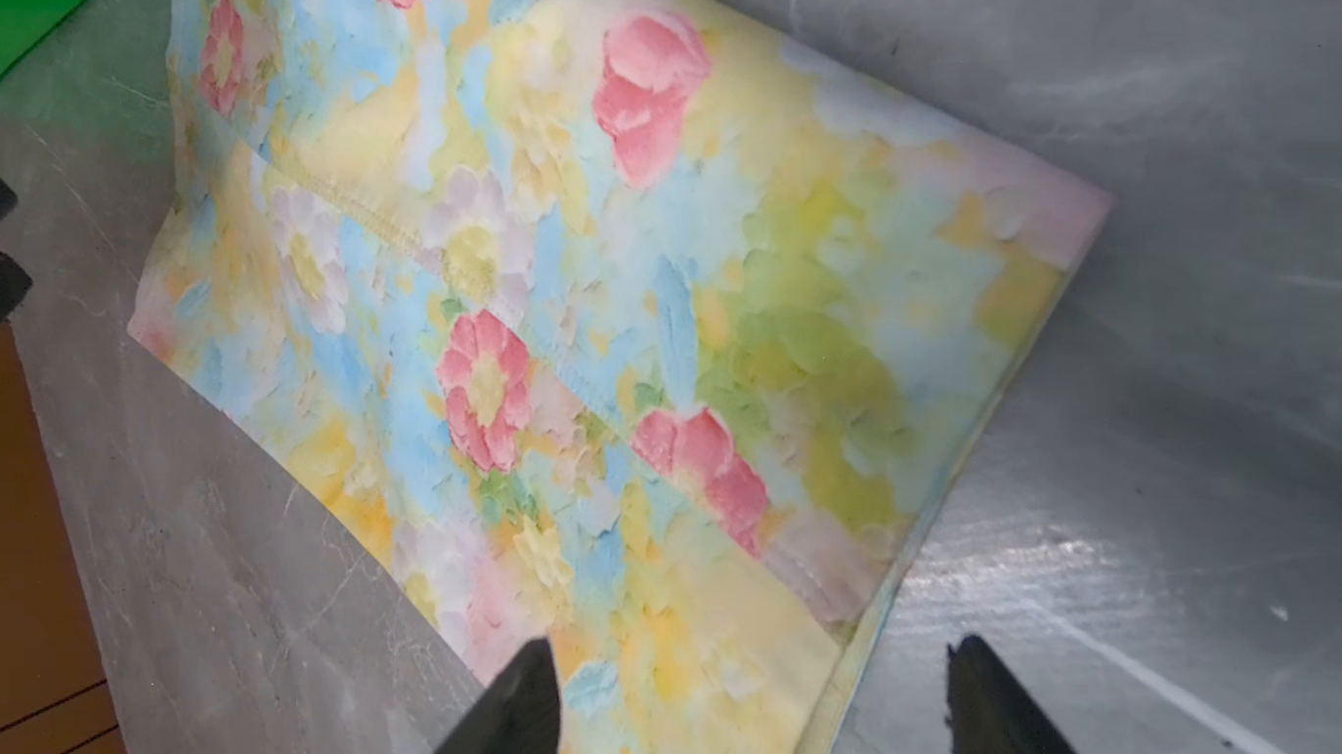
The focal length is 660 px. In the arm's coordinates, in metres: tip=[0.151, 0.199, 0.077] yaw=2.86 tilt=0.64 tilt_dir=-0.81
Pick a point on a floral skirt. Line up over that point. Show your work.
Floral skirt: at (610, 297)
Where the gripper would land: (851, 552)
Error right in the picture ≈ -0.063 m
Error up in the picture ≈ 0.040 m
Picture right, in the arm's axes = (cos(yaw), sin(yaw)) = (cos(2.86), sin(2.86)) = (-0.961, 0.278)
Picture up, in the arm's axes = (-sin(yaw), cos(yaw)) = (-0.278, -0.961)
Move = error right × picture right + error up × picture up = -0.063 × (-0.961, 0.278) + 0.040 × (-0.278, -0.961) = (0.049, -0.056) m
Goal = tip + move = (0.151, 0.199) + (0.049, -0.056) = (0.200, 0.143) m
Length of the move = √(0.049² + (-0.056)²) = 0.074 m
Lined up before the move (within 0.02 m)? 0.074 ≥ 0.02, so no
